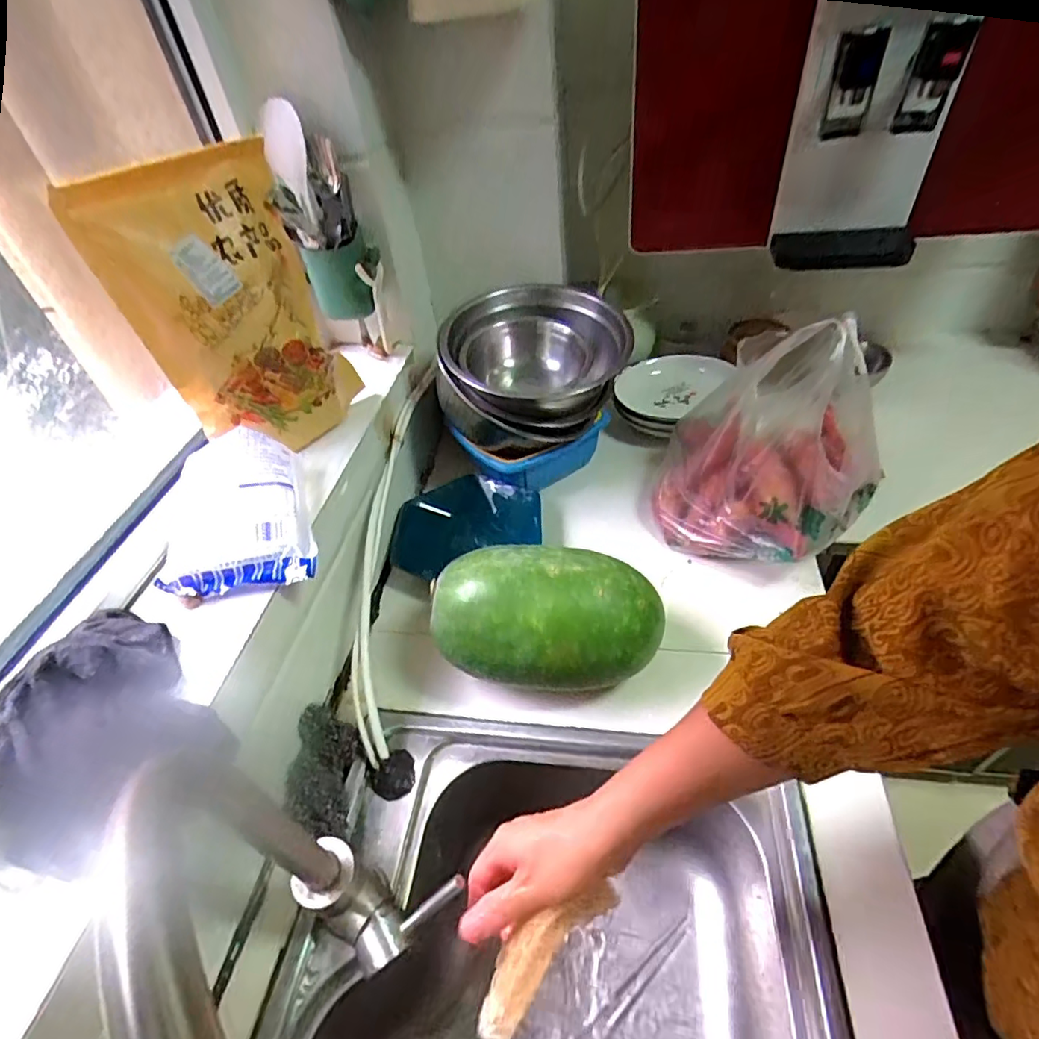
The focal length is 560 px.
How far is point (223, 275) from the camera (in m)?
0.557
